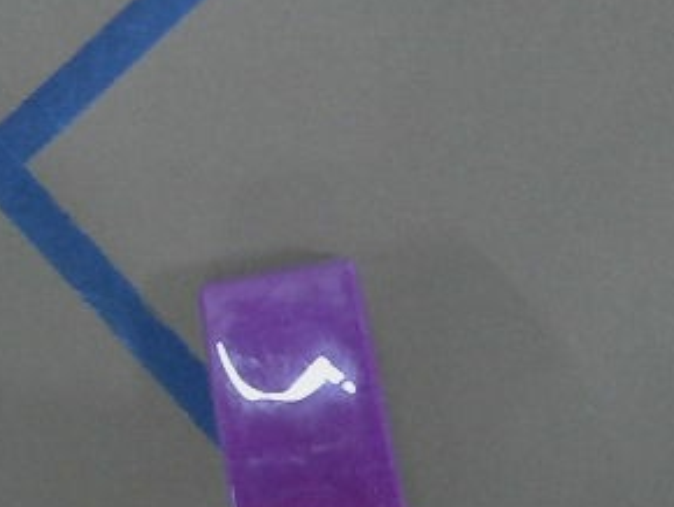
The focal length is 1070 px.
Can you tell how far the purple brick at (307, 403) is from the camera?
0.204 meters or so.

Can you tell how far the spot at (610, 303) is from the camera?
0.229 meters or so.

Can you tell how far the spot at (663, 173) is from the camera?
0.228 meters or so.

Can you tell how far the spot at (477, 294) is from the camera?
0.227 meters or so.

Can you tell how far the spot at (463, 463) is from the camera?
0.229 meters or so.

Can you tell how far the spot at (156, 447) is from the camera?
0.225 meters or so.

